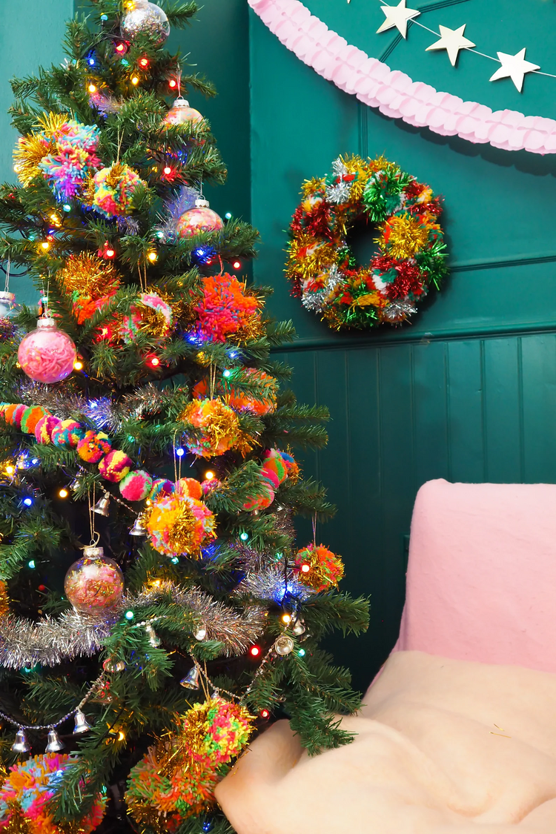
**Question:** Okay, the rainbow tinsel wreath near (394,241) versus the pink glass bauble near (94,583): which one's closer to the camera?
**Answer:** The pink glass bauble

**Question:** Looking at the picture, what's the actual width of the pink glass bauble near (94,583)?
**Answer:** 0.08 meters

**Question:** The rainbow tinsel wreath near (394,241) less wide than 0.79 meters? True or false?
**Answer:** True

